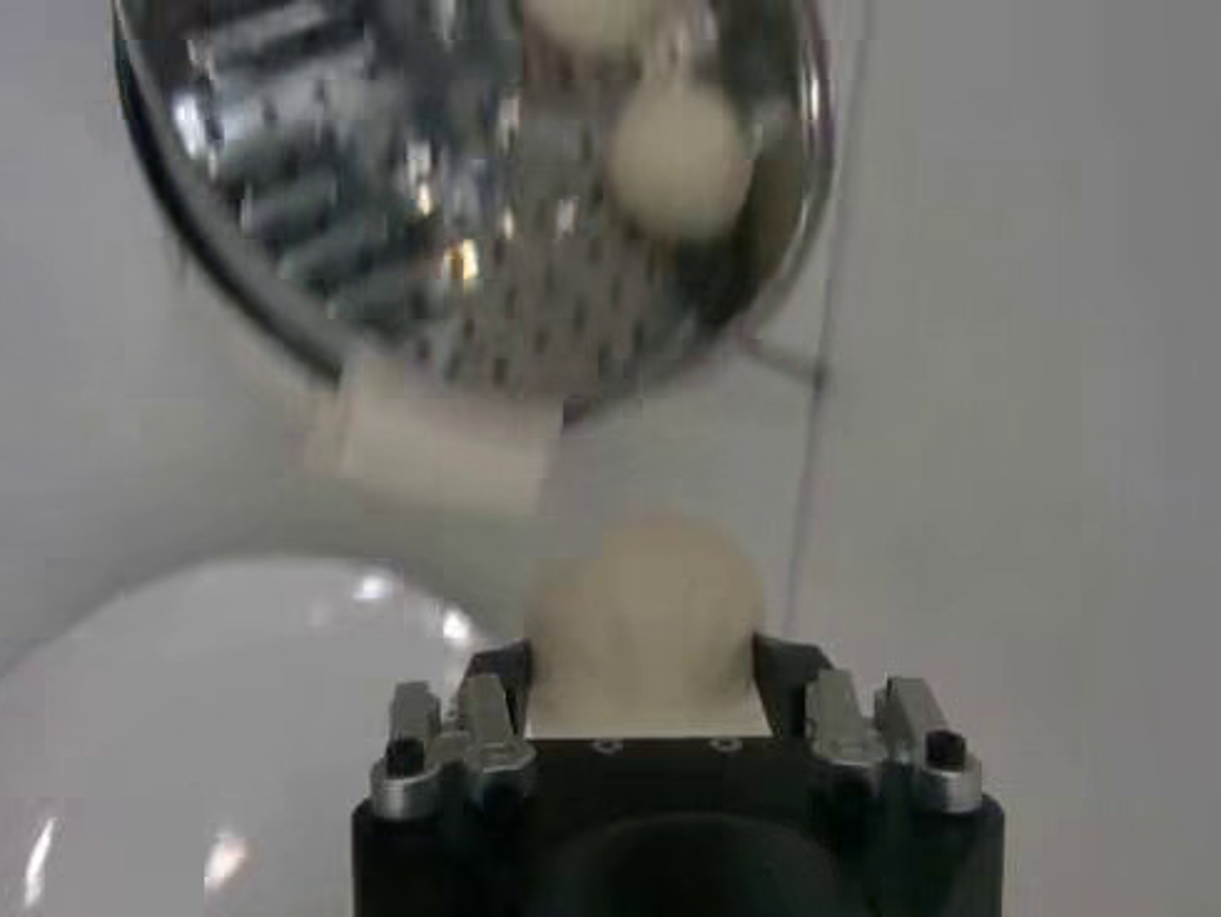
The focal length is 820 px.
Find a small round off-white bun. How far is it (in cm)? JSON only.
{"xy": [679, 150], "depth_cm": 39.3}
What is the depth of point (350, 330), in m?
0.298
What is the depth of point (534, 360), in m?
0.385
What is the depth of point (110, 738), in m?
0.413
